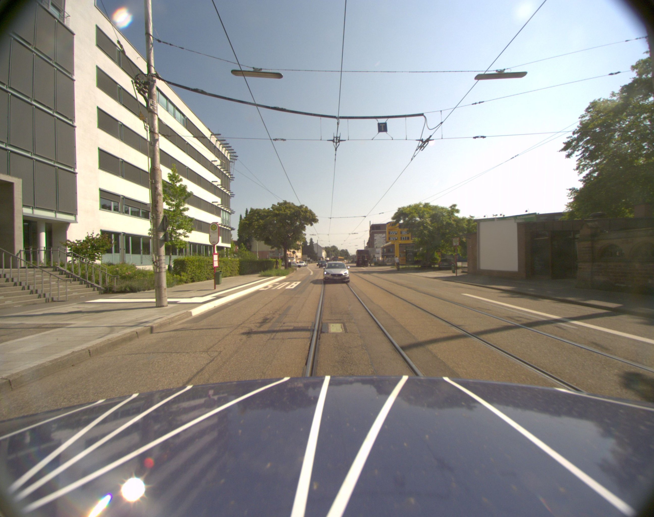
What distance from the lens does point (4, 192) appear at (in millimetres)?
10706

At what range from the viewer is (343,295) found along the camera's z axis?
34.9 feet

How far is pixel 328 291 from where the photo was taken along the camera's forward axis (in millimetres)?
11781

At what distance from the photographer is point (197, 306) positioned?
8407 mm

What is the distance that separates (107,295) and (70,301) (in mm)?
1469

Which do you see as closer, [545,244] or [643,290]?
[643,290]

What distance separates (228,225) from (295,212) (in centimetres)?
1931

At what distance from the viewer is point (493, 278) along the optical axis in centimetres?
1559

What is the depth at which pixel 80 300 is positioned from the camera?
9.80m

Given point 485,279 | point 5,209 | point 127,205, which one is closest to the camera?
point 5,209

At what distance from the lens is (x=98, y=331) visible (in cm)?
568

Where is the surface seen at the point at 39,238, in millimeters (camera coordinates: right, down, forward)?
(-17573, -1349, 13962)

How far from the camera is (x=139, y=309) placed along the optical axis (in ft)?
26.3

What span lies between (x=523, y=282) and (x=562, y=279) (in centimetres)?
180

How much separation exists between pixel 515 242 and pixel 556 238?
6.63 ft

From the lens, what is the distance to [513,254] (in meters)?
14.7

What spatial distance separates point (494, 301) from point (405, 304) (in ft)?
11.3

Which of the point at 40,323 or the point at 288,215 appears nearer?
the point at 40,323

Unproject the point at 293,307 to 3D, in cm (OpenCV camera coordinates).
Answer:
(-126, 167, 835)

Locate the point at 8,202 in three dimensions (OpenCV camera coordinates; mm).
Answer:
(-14886, -2704, 10704)

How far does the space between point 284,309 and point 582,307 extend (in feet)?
31.8

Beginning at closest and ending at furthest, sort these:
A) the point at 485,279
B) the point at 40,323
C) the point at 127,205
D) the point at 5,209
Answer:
the point at 40,323 → the point at 5,209 → the point at 485,279 → the point at 127,205

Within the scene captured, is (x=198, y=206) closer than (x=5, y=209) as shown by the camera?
No
